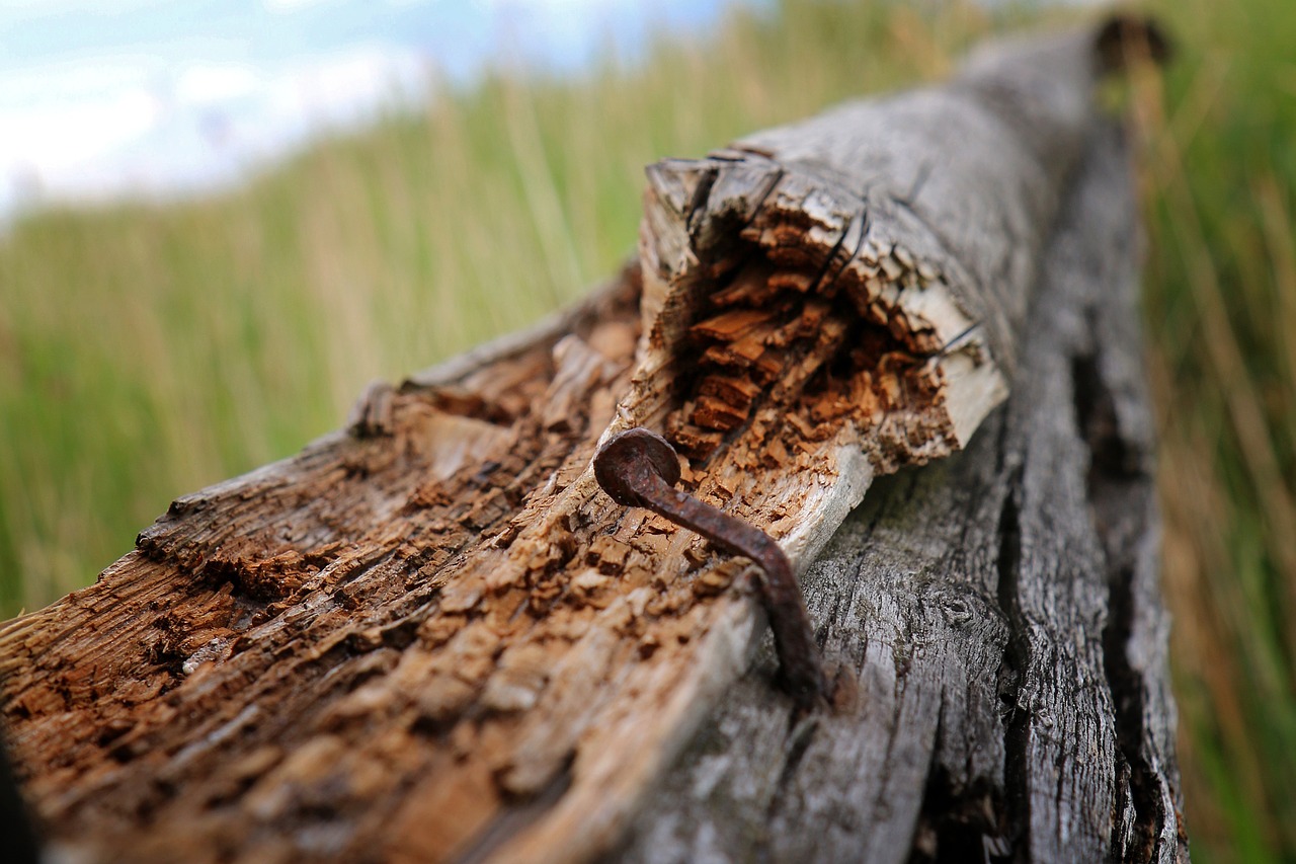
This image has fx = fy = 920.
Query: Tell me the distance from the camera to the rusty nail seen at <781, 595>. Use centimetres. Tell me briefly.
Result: Roughly 11.3 centimeters.
